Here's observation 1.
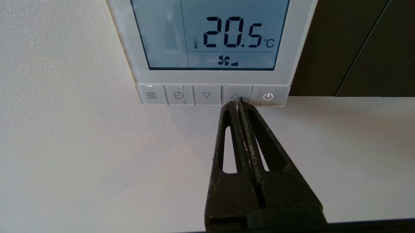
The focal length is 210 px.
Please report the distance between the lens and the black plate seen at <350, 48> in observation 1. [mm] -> 101
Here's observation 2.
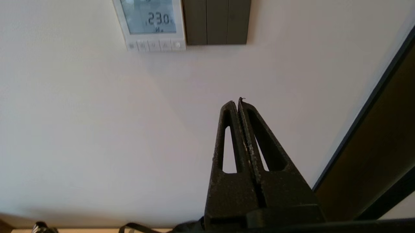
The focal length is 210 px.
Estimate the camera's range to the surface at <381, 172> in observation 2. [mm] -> 492
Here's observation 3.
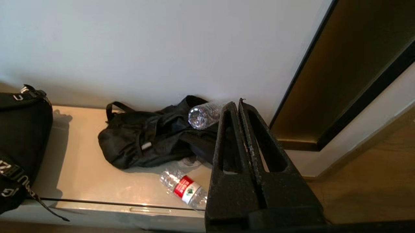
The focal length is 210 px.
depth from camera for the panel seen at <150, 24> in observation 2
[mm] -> 265
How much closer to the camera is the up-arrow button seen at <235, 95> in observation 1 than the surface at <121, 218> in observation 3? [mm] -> 531
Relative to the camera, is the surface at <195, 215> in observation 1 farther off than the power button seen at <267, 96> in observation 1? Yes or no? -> Yes
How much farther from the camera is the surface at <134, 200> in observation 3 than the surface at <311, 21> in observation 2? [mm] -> 334
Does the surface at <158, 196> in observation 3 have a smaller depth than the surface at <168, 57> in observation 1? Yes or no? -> No
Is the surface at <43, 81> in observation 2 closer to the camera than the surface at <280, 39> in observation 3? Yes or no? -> Yes
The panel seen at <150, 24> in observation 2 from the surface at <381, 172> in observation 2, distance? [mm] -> 587
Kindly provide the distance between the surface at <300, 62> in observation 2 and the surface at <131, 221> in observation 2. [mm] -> 567
